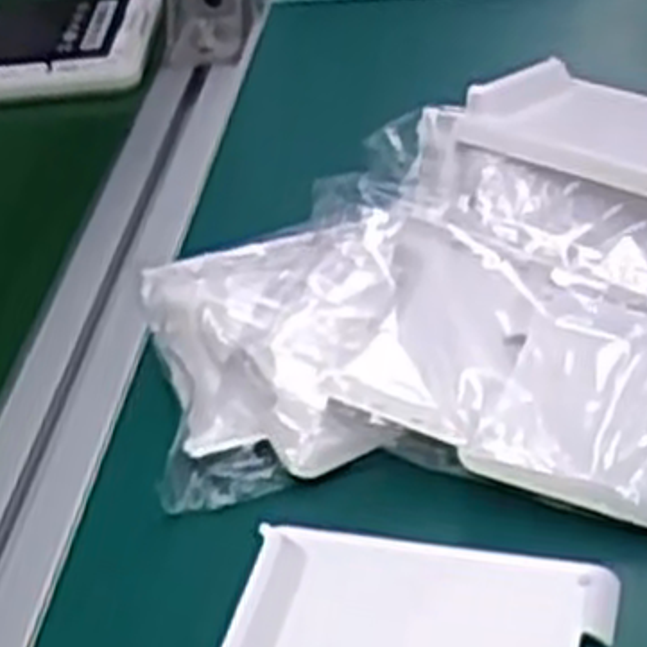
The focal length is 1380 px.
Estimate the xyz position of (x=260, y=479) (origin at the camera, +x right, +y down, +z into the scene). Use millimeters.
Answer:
(-19, 47, 421)

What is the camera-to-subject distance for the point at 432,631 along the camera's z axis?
0.38m

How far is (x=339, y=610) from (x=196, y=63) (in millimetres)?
335

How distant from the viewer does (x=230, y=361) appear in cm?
44.5

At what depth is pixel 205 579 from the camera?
421mm

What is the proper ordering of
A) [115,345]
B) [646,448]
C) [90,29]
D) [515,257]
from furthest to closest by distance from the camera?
[90,29]
[115,345]
[515,257]
[646,448]

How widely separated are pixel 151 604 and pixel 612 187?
200 millimetres

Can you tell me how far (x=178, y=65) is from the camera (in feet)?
2.13

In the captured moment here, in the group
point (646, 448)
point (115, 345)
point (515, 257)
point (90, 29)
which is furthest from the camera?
point (90, 29)

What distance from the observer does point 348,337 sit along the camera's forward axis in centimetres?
44.4

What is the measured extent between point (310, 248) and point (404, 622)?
14.2cm

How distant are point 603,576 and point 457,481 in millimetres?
54

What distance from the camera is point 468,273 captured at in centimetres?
44.1

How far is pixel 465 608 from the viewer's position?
1.244ft

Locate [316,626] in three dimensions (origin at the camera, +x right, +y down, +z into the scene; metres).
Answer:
(-0.002, 0.082, 0.380)

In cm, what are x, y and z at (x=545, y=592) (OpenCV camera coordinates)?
(6.1, 7.3, 37.8)

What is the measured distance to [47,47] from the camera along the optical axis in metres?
0.67

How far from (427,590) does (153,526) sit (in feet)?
0.29

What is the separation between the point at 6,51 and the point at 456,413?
37.1 centimetres

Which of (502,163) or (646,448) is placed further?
(502,163)

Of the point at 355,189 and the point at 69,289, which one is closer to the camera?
the point at 355,189

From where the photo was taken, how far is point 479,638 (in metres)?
0.37
